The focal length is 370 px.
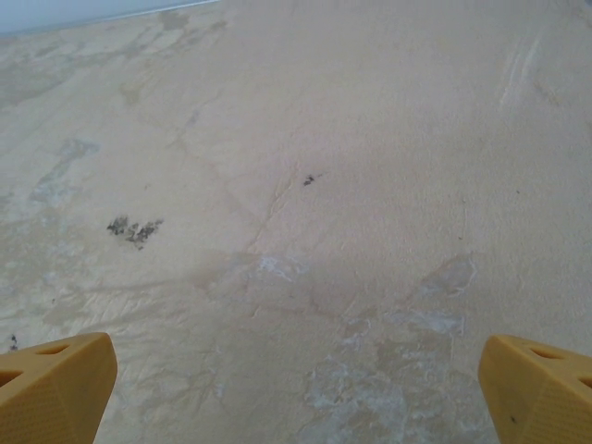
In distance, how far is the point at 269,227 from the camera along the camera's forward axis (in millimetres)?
187

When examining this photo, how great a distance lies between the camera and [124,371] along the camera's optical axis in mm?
153

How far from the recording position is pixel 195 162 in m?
0.22

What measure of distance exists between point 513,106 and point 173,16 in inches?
12.07

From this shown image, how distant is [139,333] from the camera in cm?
16.3

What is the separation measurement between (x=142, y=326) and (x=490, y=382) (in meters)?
0.14

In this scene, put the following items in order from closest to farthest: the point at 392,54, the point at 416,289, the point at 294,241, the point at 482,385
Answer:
the point at 482,385 → the point at 416,289 → the point at 294,241 → the point at 392,54

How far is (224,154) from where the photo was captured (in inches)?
8.83

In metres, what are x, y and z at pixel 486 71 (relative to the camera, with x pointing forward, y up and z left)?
(0.237, 0.097, -0.126)

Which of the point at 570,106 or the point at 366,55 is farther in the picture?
the point at 366,55

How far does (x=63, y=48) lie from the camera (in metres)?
0.34

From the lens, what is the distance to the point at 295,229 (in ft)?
0.60

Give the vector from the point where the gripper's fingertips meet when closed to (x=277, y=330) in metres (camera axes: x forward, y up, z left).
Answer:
(0.061, -0.013, 0.008)

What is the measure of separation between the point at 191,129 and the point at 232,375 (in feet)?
0.53

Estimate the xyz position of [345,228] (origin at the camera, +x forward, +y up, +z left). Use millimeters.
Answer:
(181, -4, -26)

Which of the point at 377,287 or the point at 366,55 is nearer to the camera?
the point at 377,287

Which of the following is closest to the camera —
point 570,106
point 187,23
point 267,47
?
point 570,106

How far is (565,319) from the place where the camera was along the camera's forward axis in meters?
0.14

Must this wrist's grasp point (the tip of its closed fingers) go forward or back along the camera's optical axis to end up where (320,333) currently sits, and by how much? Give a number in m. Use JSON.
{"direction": "forward", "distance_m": 0.058}

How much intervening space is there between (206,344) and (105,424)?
0.157ft

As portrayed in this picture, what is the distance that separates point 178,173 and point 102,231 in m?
0.05

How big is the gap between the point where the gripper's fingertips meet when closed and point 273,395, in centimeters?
5.8

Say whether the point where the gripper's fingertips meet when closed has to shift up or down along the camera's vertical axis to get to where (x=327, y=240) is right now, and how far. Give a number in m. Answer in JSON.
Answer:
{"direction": "up", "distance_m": 0.024}

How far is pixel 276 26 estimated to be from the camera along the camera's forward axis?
0.31m

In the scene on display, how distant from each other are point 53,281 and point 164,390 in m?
0.09

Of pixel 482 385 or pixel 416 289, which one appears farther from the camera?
pixel 416 289

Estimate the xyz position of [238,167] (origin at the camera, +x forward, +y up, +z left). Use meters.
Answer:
(0.216, 0.031, 0.033)
